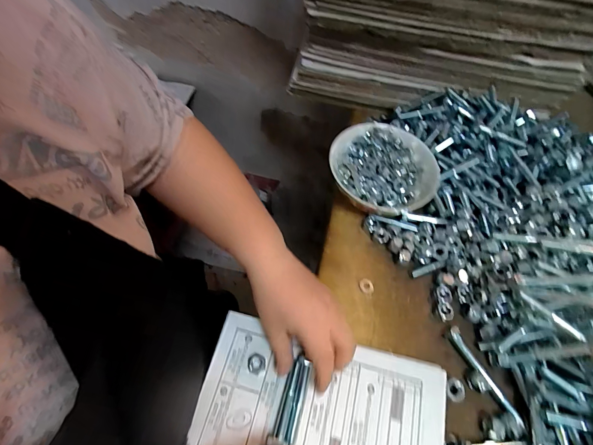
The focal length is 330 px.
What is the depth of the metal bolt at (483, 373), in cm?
33.1
